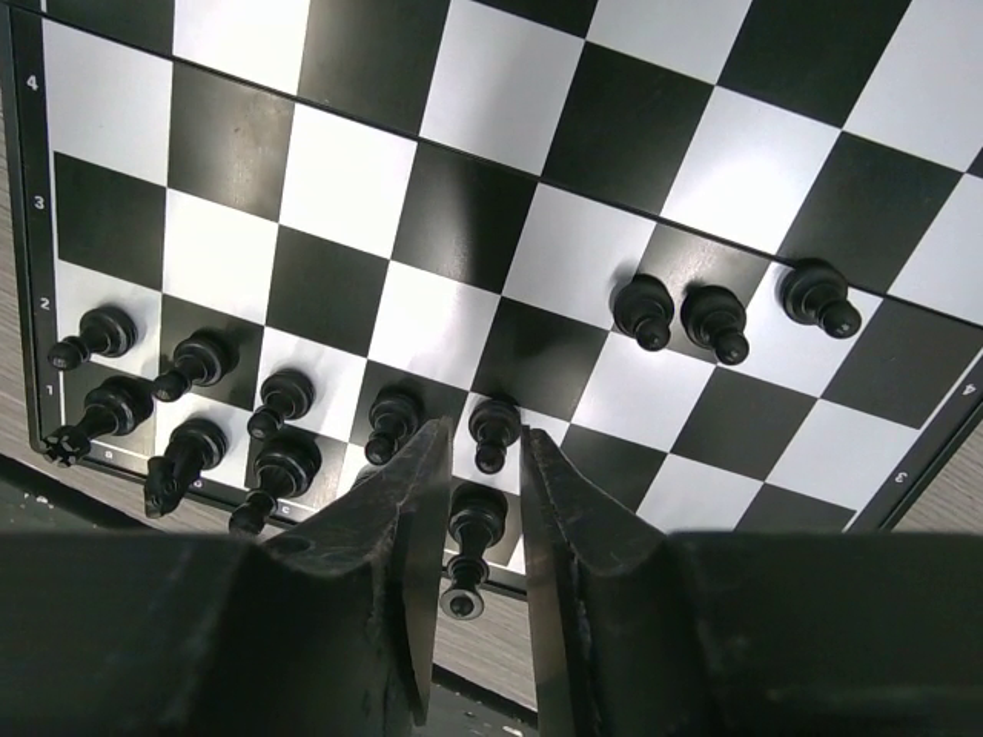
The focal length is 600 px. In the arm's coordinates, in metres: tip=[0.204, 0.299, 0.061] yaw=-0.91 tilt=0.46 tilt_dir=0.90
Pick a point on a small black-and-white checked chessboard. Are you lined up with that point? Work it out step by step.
Small black-and-white checked chessboard: at (410, 192)
Going straight down, the gripper lands at: (496, 388)
Offset right in the image ~ -0.022 m
Offset up in the image ~ 0.055 m
Image right, in the arm's axes = (cos(yaw), sin(yaw)) = (cos(-0.91), sin(-0.91)) = (0.614, -0.790)
Image up, in the arm's axes = (-sin(yaw), cos(yaw)) = (0.790, 0.614)
Move = offset right * image right + offset up * image up = -0.022 * (0.614, -0.790) + 0.055 * (0.790, 0.614) = (0.030, 0.051) m
New position = tip + move = (0.204, 0.299) + (0.030, 0.051) = (0.234, 0.350) m
Distance to move = sqrt(0.030**2 + 0.051**2) = 0.059 m
Lined up (within 0.02 m)? 0.059 >= 0.02, so no
